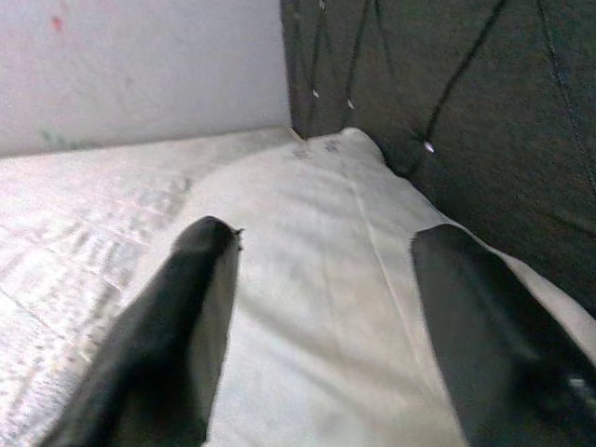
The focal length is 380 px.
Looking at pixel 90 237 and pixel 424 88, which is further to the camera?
pixel 90 237

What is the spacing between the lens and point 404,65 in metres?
0.452

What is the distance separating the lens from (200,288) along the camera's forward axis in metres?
0.070

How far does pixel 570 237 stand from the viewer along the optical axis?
25.5 centimetres

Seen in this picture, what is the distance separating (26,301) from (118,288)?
0.119 meters

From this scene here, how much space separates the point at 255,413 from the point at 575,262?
8.99 inches

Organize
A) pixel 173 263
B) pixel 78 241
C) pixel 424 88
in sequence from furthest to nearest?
pixel 78 241
pixel 424 88
pixel 173 263

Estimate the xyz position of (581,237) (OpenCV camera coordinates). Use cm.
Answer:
(18.5, 1.2, 24.7)

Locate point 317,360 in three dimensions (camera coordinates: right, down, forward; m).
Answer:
(0.010, 0.068, 0.184)

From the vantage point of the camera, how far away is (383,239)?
260 mm

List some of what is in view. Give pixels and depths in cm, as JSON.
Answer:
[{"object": "pillow", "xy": [318, 280], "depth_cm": 22.9}]

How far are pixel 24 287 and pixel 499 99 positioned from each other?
0.637 m

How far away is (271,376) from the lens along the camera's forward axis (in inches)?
7.28

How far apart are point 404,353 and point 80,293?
0.493m

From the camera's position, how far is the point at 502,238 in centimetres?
32.2

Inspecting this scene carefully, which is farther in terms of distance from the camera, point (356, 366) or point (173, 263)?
point (356, 366)

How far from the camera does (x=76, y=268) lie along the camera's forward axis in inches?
23.23

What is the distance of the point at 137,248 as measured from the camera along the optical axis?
63.8 cm
